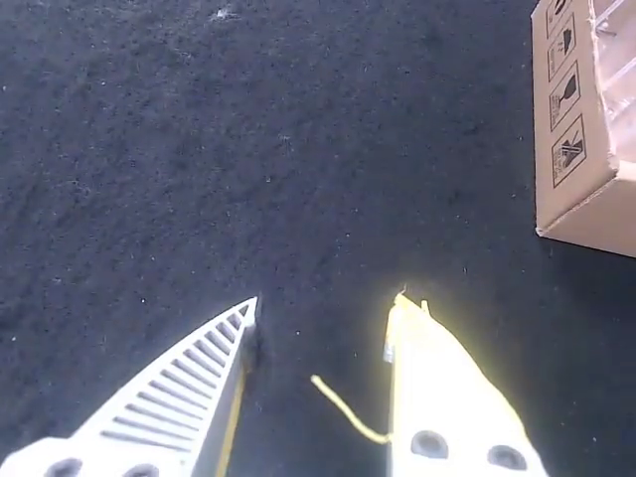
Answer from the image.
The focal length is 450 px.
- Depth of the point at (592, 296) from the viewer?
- ~0.192 meters
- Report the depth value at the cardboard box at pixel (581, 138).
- ~0.181 meters
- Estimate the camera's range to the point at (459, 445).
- ~0.077 meters
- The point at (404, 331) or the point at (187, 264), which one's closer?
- The point at (404, 331)
